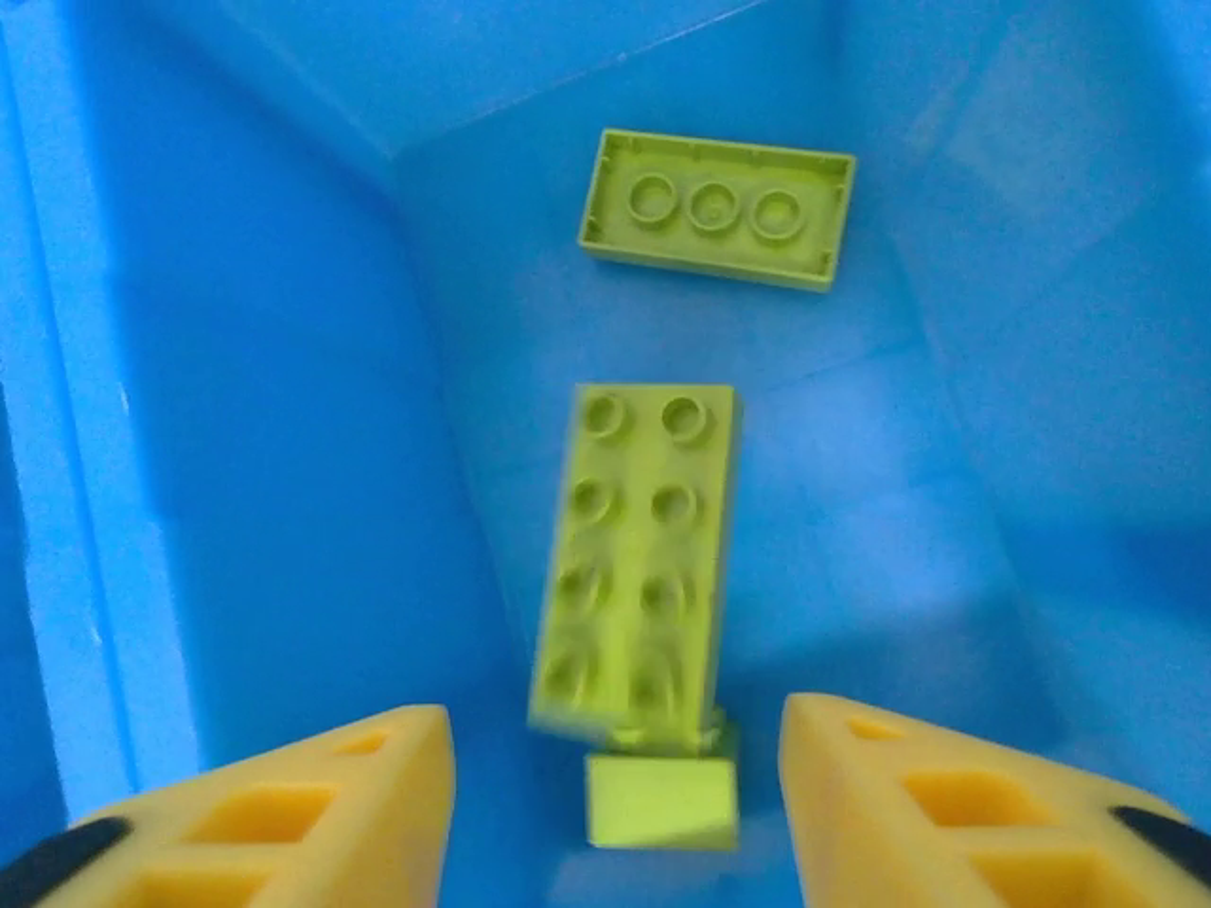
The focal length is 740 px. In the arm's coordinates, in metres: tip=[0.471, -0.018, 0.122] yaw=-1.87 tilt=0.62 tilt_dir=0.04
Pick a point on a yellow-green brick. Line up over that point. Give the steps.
Yellow-green brick: at (629, 638)
Going straight down, the gripper lands at: (671, 677)
Error right in the picture ≈ -0.007 m
Error up in the picture ≈ 0.007 m
Picture right, in the arm's axes = (cos(yaw), sin(yaw)) = (cos(-1.87), sin(-1.87)) = (-0.295, -0.956)
Picture up, in the arm's axes = (-sin(yaw), cos(yaw)) = (0.956, -0.295)
Move = error right · picture right + error up · picture up = -0.007 · (-0.295, -0.956) + 0.007 · (0.956, -0.295) = (0.009, 0.005) m
New position = tip + move = (0.471, -0.018) + (0.009, 0.005) = (0.480, -0.013) m
Distance to move = √(0.009² + 0.005²) = 0.010 m
Lined up before moving (within 0.02 m)? 0.010 < 0.02, so yes
